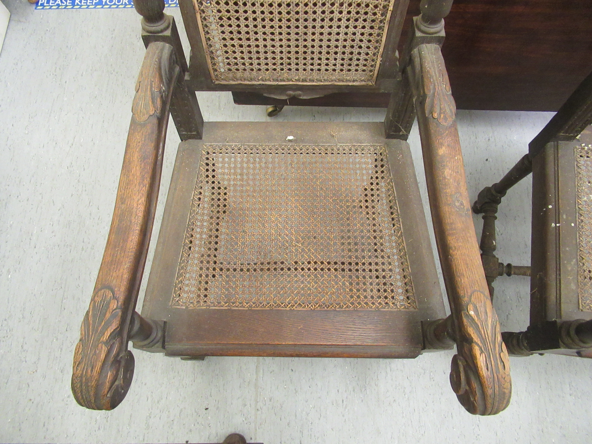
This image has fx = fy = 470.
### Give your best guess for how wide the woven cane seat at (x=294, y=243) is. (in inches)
around 19.7 inches

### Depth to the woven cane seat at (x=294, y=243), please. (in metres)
around 0.883 metres

